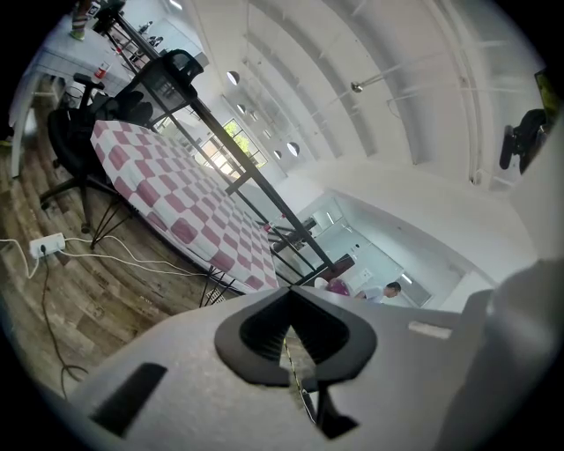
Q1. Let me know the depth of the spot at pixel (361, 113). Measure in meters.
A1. Around 2.379 meters

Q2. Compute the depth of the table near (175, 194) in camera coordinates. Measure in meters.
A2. Around 0.431 meters

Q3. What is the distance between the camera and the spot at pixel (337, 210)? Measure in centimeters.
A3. Around 456.9 centimeters

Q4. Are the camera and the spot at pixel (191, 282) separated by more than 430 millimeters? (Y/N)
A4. Y

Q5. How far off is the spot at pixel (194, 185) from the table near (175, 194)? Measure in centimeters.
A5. Around 19.2 centimeters

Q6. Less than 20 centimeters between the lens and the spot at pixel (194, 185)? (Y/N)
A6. N

